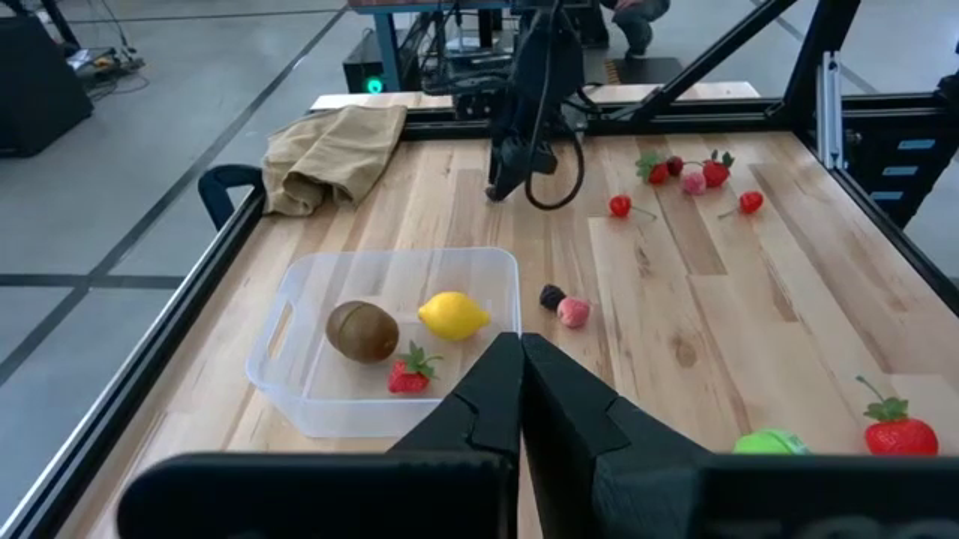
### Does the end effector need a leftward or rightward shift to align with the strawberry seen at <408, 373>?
left

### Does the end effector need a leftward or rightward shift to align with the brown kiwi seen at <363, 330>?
left

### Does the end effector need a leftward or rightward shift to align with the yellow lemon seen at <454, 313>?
left

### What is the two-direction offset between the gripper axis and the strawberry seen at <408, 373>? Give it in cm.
left: 7.5 / down: 16.6

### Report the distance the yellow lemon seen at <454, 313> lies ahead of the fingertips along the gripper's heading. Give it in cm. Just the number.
29.3

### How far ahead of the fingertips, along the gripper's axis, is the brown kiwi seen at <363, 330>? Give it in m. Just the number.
0.268

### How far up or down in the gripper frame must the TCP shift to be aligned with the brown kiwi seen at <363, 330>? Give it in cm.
down: 12.7

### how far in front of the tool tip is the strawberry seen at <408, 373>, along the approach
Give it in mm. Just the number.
264

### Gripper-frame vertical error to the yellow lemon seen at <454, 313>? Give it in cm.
down: 12.3

